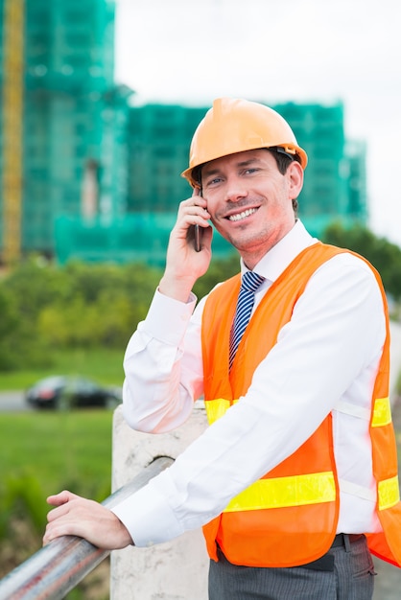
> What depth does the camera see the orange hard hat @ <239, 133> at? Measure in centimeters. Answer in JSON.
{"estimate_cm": 253.4}
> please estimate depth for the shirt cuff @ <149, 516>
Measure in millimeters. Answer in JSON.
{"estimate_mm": 2161}
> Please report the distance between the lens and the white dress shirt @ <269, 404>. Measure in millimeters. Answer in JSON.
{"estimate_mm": 2180}
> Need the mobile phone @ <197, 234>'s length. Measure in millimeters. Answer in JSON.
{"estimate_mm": 158}
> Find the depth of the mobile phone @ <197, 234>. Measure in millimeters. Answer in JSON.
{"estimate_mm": 2704}
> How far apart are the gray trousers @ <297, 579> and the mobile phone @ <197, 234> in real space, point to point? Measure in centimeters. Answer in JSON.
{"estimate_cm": 86.6}
